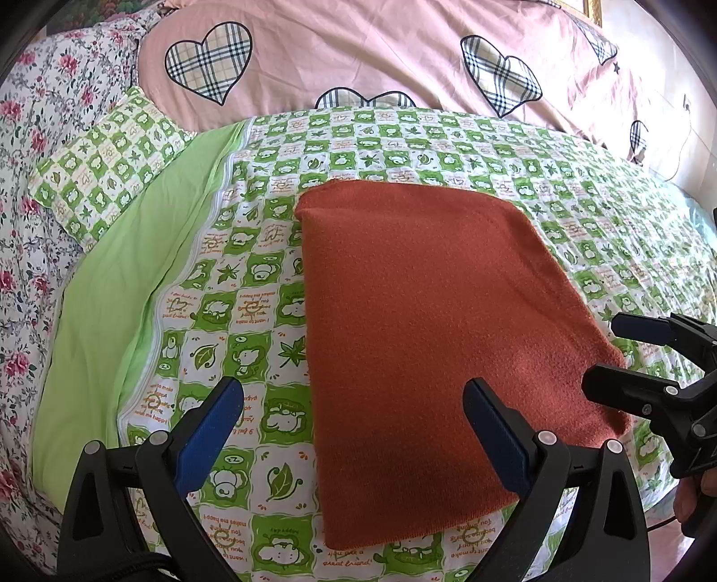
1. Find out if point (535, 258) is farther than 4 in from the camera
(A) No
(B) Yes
(B) Yes
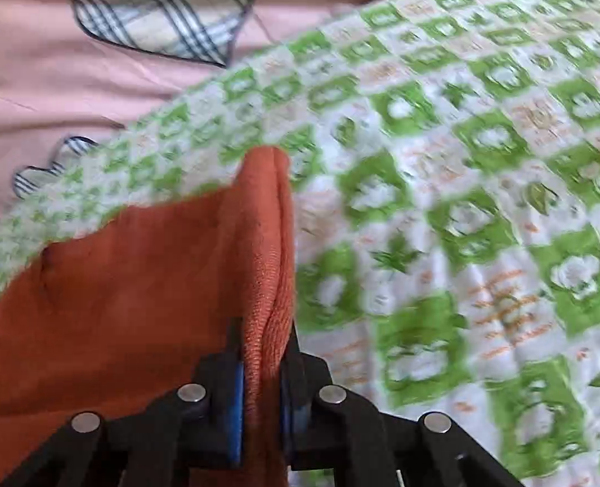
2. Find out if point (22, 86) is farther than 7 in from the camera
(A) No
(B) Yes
(B) Yes
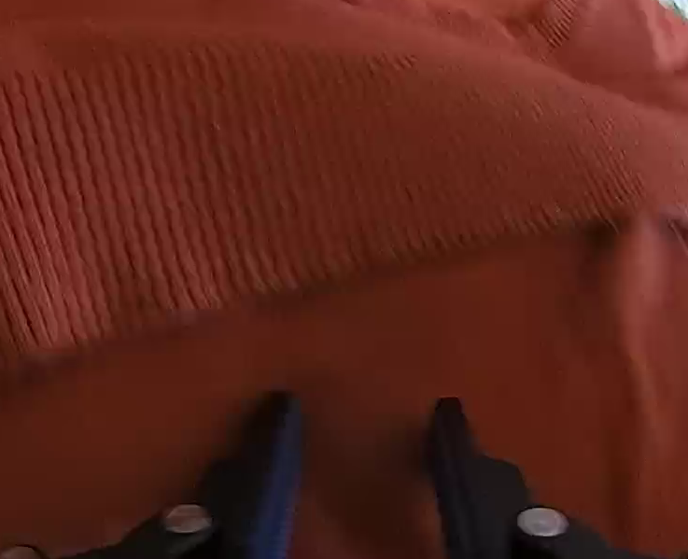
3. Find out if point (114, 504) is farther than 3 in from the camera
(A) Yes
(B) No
(A) Yes
